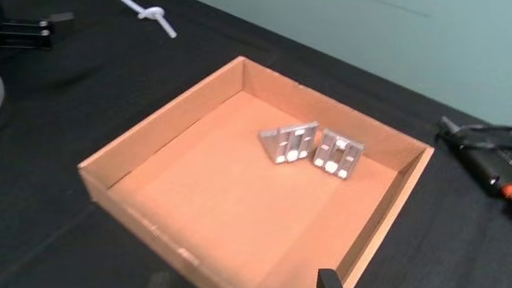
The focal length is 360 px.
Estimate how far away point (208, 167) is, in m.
0.324
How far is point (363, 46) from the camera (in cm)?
71.9
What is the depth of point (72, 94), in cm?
38.7
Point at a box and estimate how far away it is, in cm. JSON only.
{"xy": [248, 225], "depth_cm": 28.7}
